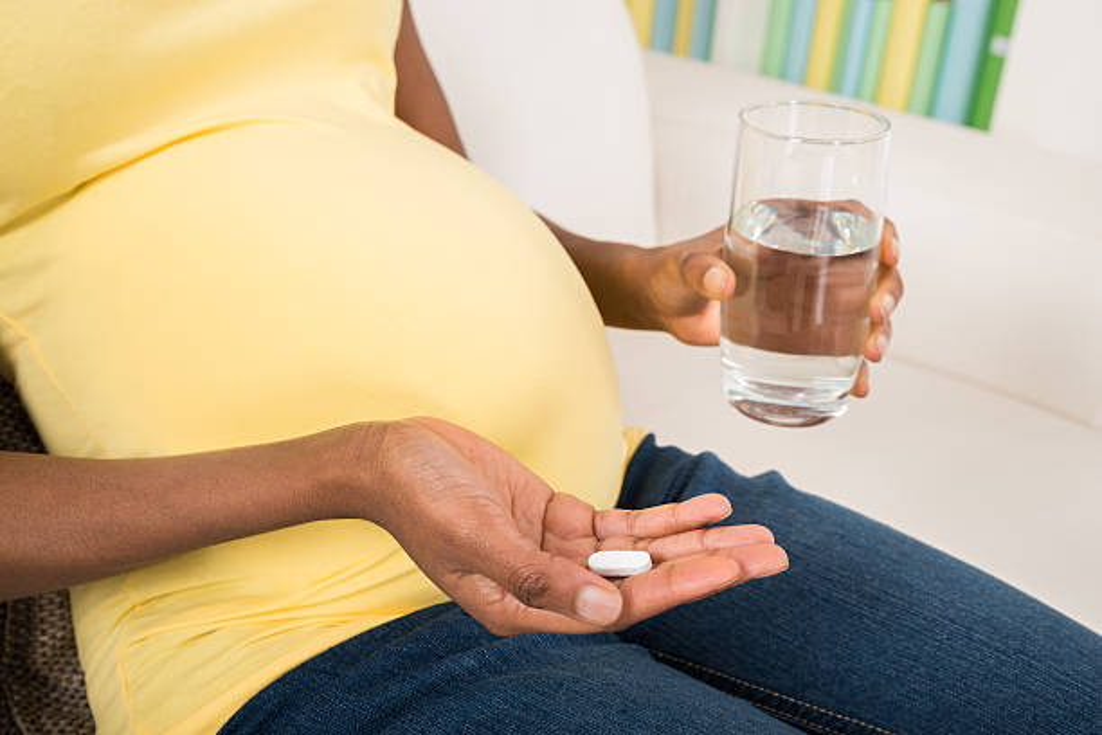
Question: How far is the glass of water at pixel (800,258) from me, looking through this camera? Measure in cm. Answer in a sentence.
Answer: The glass of water at pixel (800,258) has a depth from the camera of 72.4 cm.

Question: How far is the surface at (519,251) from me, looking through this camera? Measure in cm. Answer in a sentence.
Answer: The surface at (519,251) has a depth from the camera of 76.7 cm.

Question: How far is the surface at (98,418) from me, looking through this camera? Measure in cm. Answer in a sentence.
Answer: The surface at (98,418) has a depth from the camera of 71.4 cm.

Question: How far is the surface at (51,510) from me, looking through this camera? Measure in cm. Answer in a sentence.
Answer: The surface at (51,510) has a depth from the camera of 66.7 cm.

